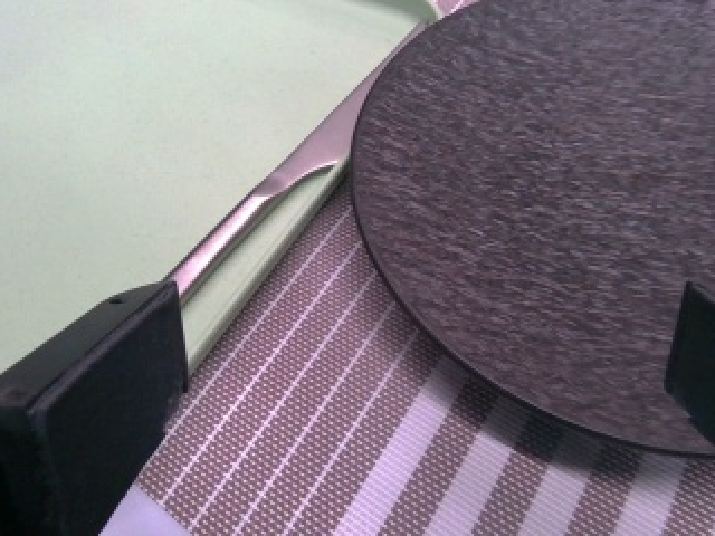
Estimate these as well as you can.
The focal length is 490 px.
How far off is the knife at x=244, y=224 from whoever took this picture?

7.8 in or so.

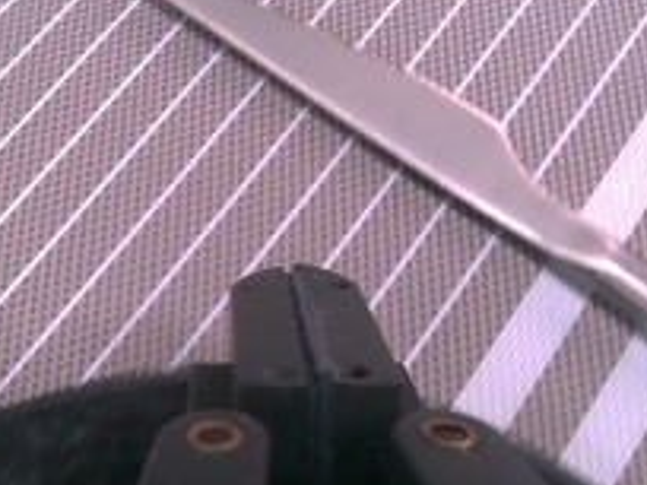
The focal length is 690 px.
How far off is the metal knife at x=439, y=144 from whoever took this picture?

6.4 in or so.

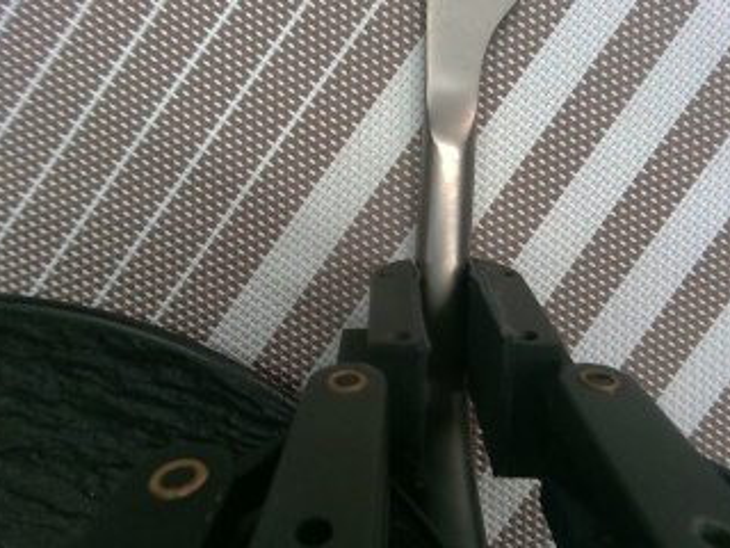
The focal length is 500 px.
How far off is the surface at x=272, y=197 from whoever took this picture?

4.4 in or so.

